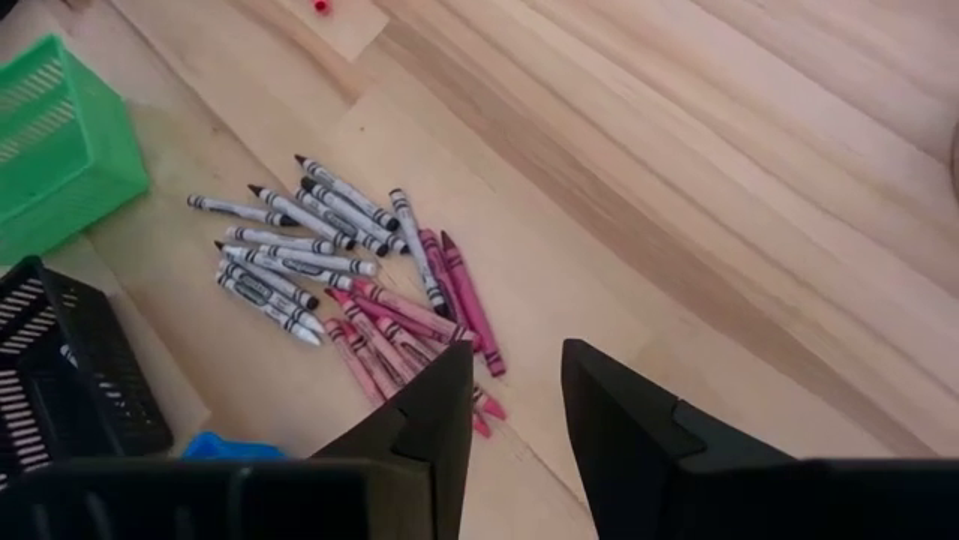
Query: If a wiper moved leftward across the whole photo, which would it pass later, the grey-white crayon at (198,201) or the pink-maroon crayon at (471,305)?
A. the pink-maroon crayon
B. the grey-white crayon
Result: B.
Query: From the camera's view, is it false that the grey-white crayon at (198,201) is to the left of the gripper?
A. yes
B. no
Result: B.
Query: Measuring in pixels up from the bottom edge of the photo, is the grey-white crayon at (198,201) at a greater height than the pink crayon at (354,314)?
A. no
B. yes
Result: B.
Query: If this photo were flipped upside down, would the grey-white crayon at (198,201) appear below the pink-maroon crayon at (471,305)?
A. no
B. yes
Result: B.
